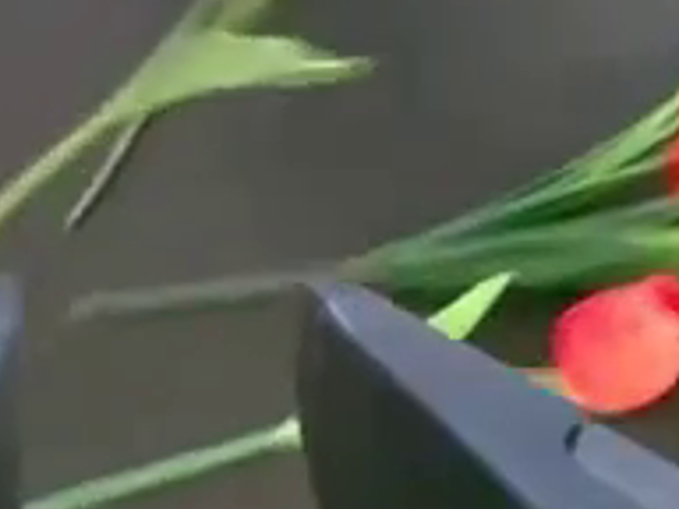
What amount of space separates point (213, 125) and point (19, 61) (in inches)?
4.29

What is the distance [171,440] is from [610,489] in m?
0.390

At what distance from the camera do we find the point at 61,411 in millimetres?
465

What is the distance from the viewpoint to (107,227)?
48.5 centimetres

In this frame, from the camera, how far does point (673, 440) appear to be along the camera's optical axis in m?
0.411

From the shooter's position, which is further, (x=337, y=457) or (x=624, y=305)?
(x=624, y=305)

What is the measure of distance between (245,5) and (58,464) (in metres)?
0.210

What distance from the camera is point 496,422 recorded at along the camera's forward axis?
3.15 inches

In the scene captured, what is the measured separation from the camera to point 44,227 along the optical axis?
1.614 feet

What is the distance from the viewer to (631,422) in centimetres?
41.6

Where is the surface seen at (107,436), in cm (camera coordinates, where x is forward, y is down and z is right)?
(45.7, 7.2, -9.2)

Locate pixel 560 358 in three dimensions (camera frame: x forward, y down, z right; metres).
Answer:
(0.407, 0.033, 0.068)

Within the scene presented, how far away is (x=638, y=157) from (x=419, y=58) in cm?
9.4

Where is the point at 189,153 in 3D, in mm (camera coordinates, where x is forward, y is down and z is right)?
(485, -42, -64)

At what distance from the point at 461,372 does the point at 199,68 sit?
423 millimetres

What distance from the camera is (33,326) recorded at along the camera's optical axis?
479 millimetres

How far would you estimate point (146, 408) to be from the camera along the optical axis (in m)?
0.457

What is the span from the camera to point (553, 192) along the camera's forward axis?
0.432 metres

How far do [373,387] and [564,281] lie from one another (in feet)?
1.097
